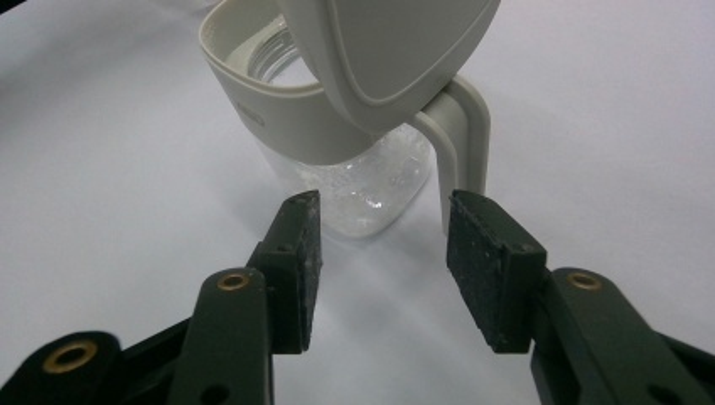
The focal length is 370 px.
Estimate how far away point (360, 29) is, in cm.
7.2
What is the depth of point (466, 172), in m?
0.132
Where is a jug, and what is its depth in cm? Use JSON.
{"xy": [351, 107], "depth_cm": 8.5}
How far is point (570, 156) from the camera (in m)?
0.197
